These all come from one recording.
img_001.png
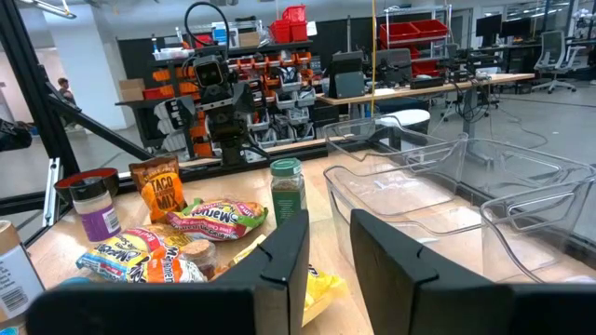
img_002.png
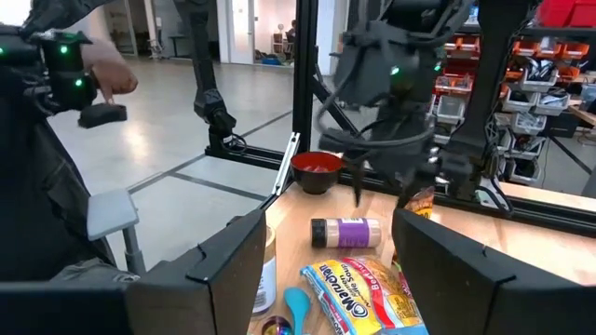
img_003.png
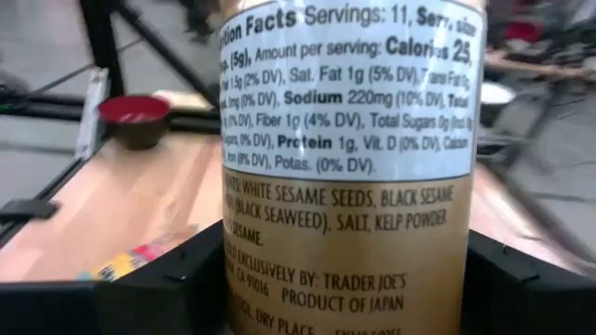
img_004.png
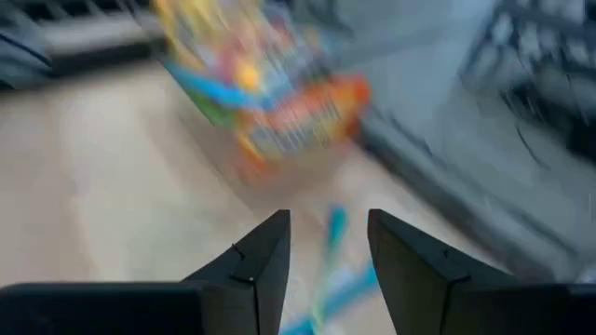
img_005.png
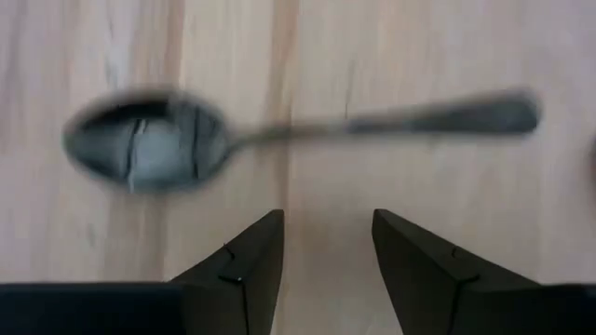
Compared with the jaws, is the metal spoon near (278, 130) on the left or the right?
Left.

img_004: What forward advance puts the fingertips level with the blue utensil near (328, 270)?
Roughly 4.4 inches.

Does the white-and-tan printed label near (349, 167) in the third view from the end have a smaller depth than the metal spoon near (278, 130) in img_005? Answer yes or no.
Yes.

